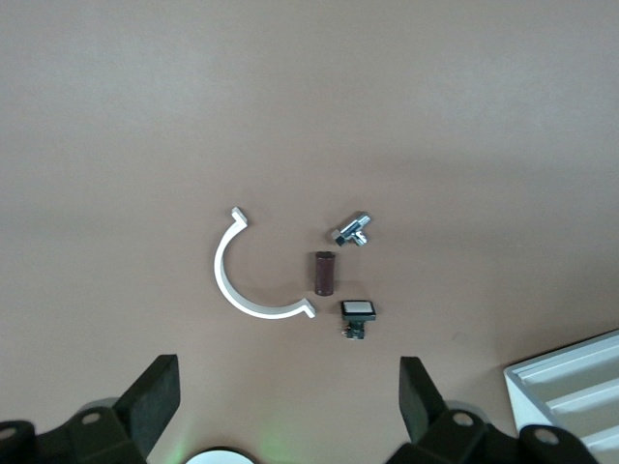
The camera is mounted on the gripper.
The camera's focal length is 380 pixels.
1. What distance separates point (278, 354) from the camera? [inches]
24.1 in
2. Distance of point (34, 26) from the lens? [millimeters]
452 mm
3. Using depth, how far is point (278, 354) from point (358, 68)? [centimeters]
44.6 cm
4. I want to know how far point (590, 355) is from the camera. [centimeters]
61.6 cm
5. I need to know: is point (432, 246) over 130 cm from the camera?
no
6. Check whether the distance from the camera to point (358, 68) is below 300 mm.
no
